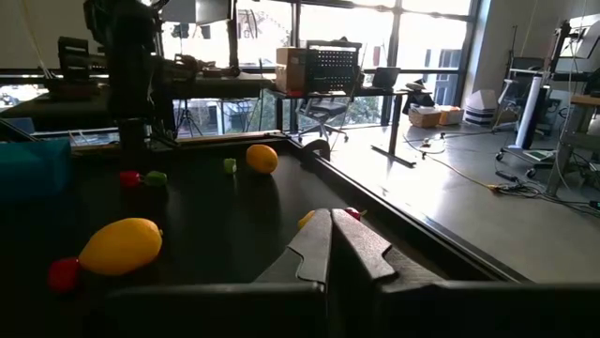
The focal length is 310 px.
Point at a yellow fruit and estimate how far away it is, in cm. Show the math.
Position in the image: (122, 248)
Edges: (110, 224), (129, 270)
Size in the image = sqrt((129 - 110)^2 + (270 - 224)^2) = 50 px
Actual size ≈ 5.4 cm
Depth = focal length * actual size / size in the image = 310 * 5.4 / 50 = 33.5 cm
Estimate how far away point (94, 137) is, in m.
0.964
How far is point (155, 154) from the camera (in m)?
0.703
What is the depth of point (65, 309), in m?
0.288
